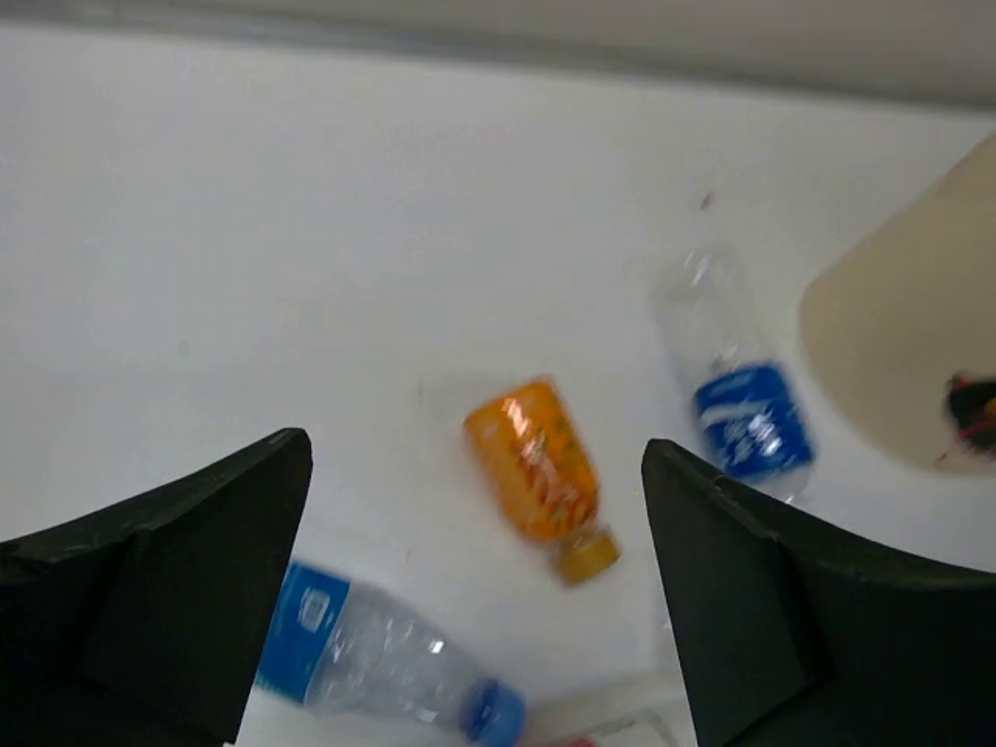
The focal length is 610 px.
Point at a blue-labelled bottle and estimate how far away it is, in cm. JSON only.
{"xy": [385, 654], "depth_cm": 34.1}
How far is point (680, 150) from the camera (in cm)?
56.9
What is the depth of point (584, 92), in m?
0.58
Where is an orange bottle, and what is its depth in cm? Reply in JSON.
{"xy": [520, 434], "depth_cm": 35.0}
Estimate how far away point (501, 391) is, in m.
0.42
